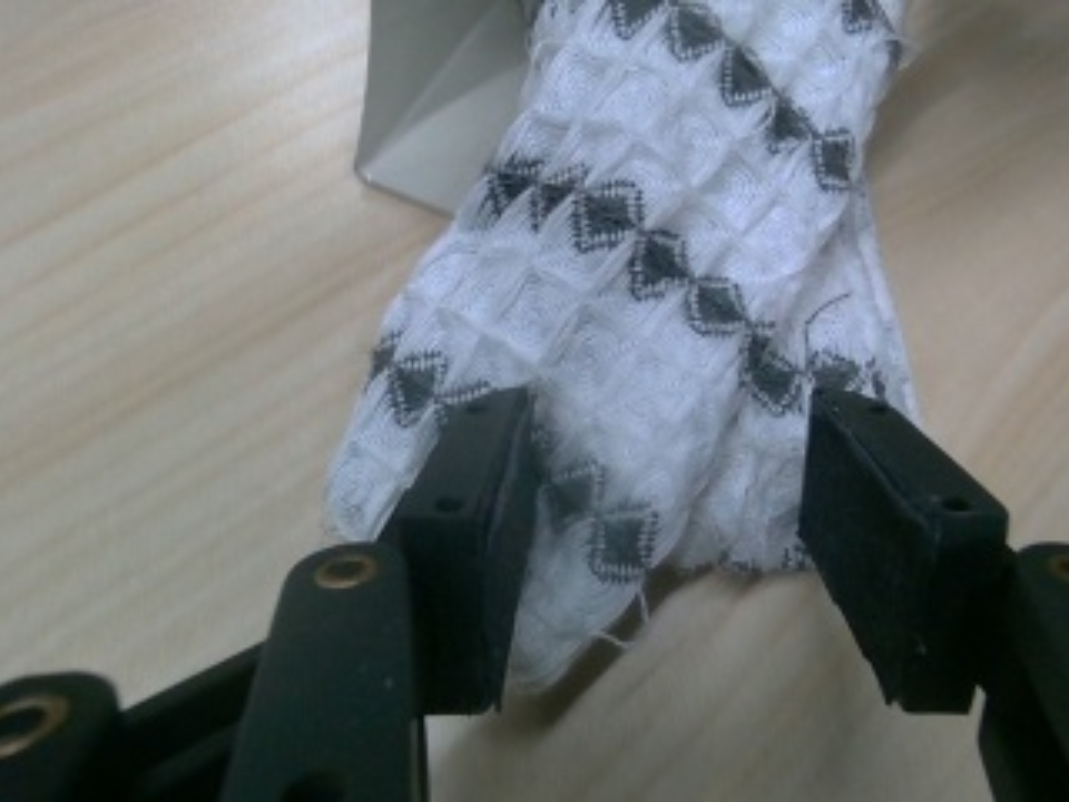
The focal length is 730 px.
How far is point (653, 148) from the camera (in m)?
0.109
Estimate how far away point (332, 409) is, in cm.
12.5
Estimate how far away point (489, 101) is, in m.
0.157
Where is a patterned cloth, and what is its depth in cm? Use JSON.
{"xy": [676, 285], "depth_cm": 10.1}
